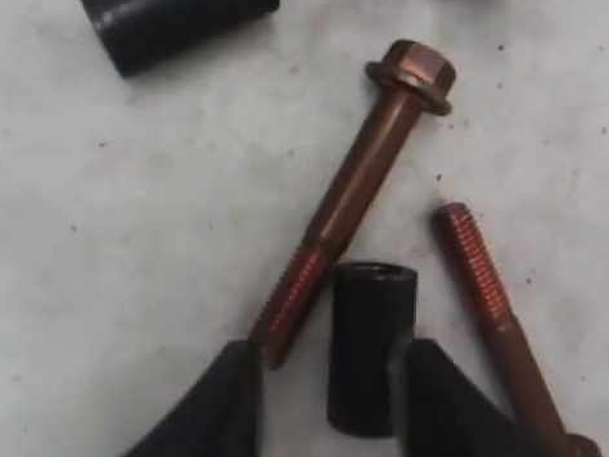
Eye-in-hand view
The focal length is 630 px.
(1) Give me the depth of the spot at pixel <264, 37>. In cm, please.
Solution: Roughly 13.2 cm.
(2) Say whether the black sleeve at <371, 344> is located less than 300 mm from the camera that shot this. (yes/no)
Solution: Yes.
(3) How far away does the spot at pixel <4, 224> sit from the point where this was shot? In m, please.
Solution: Roughly 0.127 m.
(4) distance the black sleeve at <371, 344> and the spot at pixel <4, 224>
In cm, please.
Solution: Roughly 7.6 cm.
